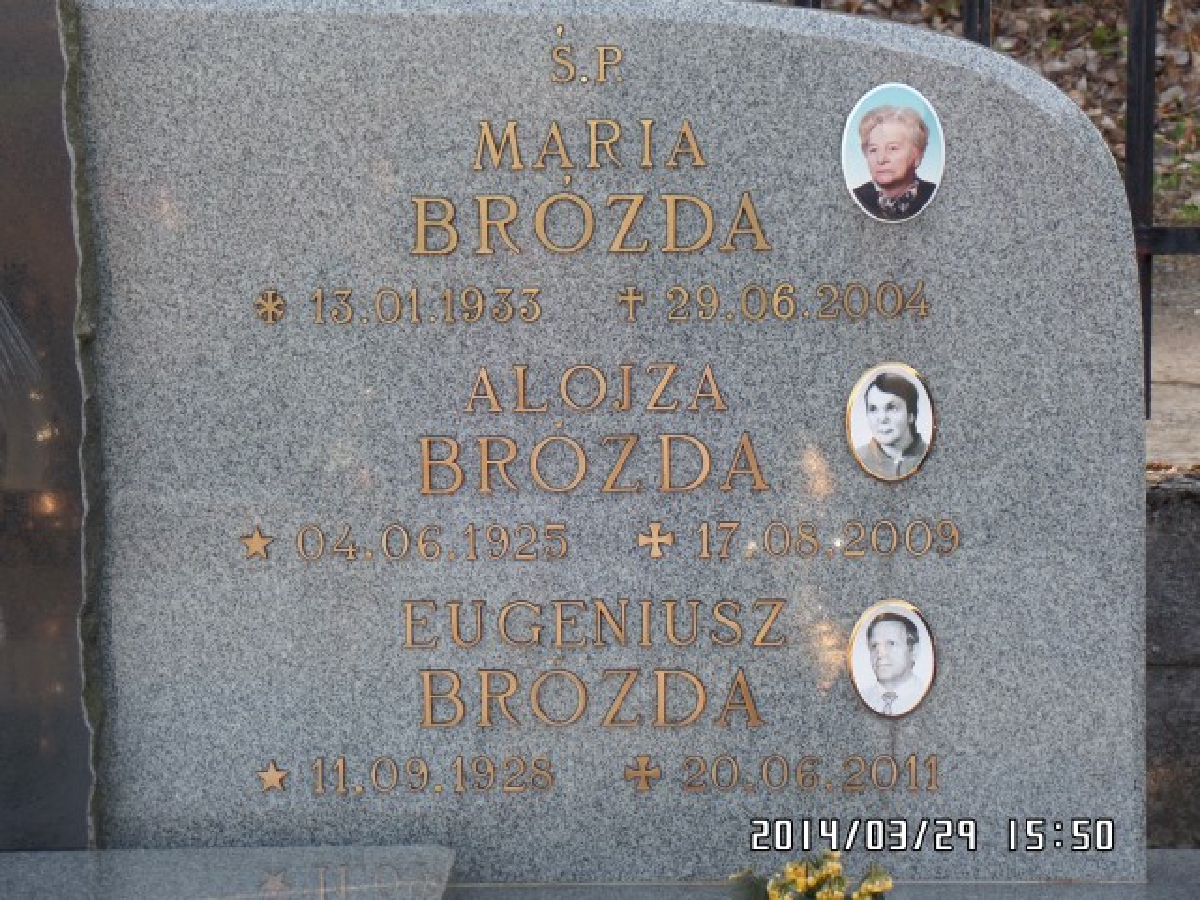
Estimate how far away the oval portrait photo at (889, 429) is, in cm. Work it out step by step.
Edges: (889, 362), (889, 482)
True span ~ 10.6 cm
Span in pixels = 482 - 362 = 120 px
Focal length ~ 3940 px
Depth = focal length * true span / span in pixels = 3940 * 10.6 / 120 = 348.0 cm
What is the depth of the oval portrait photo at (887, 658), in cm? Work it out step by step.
Edges: (893, 599), (893, 718)
True span ~ 10.6 cm
Span in pixels = 718 - 599 = 119 px
Depth = focal length * true span / span in pixels = 3940 * 10.6 / 119 = 351.0 cm
